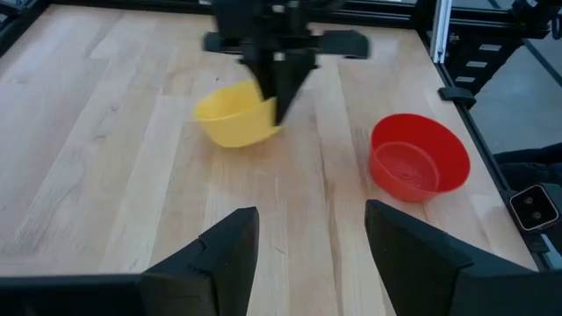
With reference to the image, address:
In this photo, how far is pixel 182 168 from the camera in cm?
34.9

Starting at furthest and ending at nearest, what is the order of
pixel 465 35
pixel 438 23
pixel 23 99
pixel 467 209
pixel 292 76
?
pixel 465 35 > pixel 438 23 > pixel 23 99 > pixel 467 209 > pixel 292 76

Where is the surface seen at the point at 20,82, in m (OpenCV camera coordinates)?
(-0.382, -0.114, 0.410)

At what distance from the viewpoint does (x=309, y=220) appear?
12.74 inches

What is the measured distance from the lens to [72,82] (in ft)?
1.370

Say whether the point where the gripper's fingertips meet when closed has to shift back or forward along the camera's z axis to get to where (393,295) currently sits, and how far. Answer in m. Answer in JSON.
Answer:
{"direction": "back", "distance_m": 0.024}

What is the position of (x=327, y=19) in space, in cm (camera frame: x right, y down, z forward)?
(9.1, -28.8, 57.8)

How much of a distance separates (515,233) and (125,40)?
0.641 meters

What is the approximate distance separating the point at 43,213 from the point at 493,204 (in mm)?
526

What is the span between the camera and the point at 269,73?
0.989ft

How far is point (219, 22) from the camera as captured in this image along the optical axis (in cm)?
24.3

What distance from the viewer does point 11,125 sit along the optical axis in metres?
0.365

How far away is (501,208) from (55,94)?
62.0 cm

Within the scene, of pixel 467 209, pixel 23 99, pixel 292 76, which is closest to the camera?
pixel 292 76

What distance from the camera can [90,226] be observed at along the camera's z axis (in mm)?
299

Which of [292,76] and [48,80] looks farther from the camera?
[48,80]

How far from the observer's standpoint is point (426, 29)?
0.588 metres

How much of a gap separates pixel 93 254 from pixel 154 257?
60 millimetres

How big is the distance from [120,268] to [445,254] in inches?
11.93

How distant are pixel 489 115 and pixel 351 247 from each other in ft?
5.937

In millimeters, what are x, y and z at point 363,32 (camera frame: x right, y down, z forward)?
(162, -259, 570)

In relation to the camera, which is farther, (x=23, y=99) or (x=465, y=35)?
(x=465, y=35)

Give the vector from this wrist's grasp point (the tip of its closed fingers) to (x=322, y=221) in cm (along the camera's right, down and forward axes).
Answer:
(3.5, 5.0, 21.5)

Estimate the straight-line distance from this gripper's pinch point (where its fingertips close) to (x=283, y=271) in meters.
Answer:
0.202

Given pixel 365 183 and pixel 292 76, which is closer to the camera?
pixel 292 76

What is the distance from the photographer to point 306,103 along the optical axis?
17.14 inches

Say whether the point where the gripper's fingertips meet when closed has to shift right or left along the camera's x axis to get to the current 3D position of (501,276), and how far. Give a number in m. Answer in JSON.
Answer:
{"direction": "right", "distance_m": 0.027}
